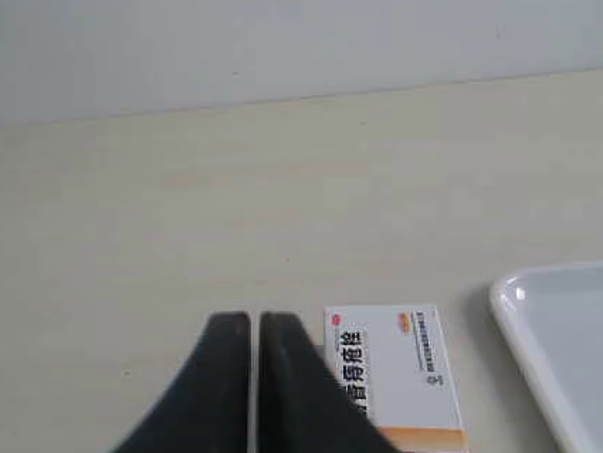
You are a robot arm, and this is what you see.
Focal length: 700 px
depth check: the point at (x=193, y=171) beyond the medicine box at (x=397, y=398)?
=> yes
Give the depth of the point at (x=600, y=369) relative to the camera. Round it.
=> Around 37 centimetres.
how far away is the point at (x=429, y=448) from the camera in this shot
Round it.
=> The depth is 32 centimetres.
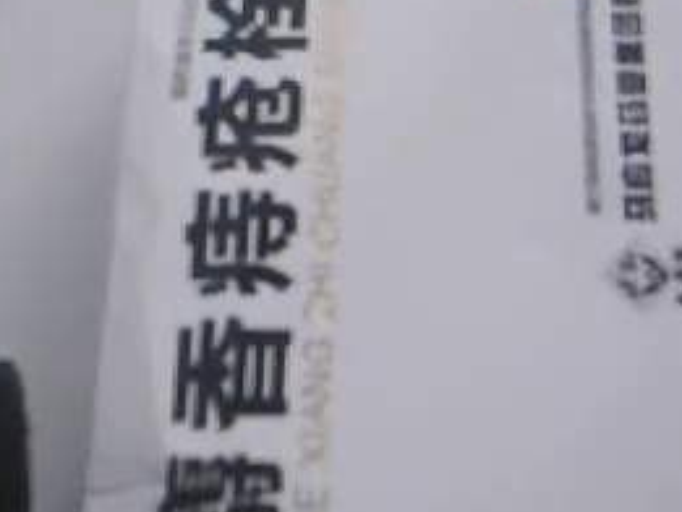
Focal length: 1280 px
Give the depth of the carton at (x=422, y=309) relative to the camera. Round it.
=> Around 12 centimetres.
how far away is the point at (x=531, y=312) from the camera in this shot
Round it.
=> The depth is 12 centimetres.
